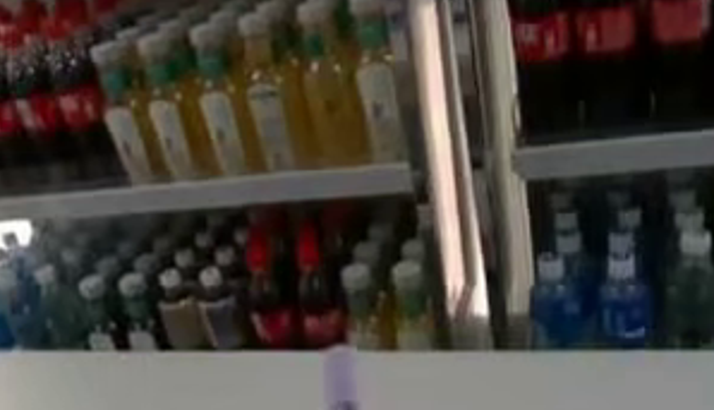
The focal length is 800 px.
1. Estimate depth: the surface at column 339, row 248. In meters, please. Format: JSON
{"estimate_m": 1.103}
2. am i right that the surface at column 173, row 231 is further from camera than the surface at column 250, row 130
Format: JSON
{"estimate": true}
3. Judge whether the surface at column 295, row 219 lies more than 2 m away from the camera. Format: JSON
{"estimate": false}
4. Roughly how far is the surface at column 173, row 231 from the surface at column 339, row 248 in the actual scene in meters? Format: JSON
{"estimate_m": 0.353}
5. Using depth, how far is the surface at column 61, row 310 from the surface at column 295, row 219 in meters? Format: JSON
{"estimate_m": 0.406}
